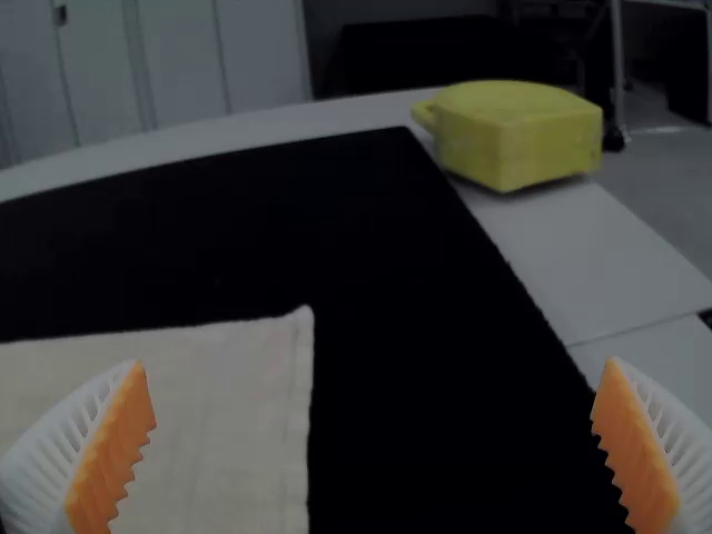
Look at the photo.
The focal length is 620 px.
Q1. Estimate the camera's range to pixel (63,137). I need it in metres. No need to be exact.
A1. 3.12 m

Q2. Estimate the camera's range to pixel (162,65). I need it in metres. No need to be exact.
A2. 3.04 m

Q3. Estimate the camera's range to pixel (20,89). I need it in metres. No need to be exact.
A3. 2.90 m

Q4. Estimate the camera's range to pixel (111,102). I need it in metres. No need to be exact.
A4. 3.09 m

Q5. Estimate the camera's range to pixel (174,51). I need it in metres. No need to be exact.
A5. 3.02 m

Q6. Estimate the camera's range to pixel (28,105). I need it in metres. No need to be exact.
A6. 2.96 m

